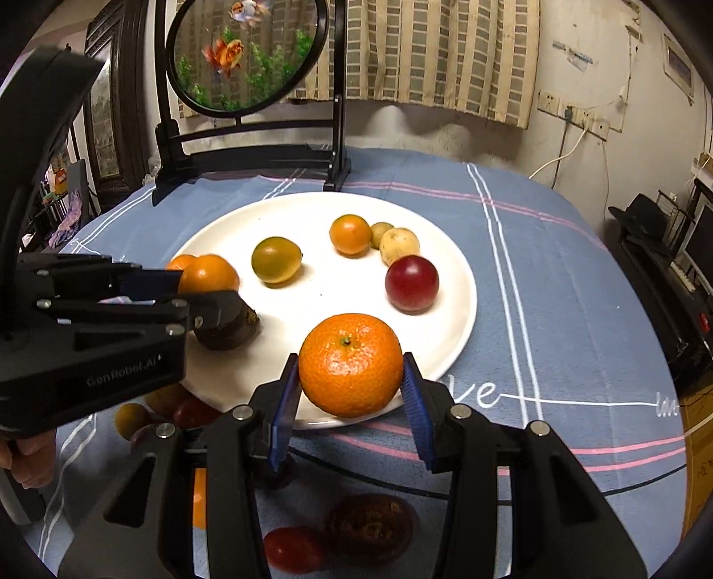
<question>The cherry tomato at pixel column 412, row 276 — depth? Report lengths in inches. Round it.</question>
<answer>Depth: 7 in.</answer>
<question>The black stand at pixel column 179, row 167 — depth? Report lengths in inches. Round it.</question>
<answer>Depth: 17 in.</answer>
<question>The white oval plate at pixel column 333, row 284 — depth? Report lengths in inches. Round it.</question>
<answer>Depth: 9 in.</answer>
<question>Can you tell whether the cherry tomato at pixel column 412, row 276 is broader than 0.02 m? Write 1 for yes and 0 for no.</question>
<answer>1</answer>
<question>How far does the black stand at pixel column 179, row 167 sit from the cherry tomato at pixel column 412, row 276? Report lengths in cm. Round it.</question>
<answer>Looks like 51 cm.</answer>
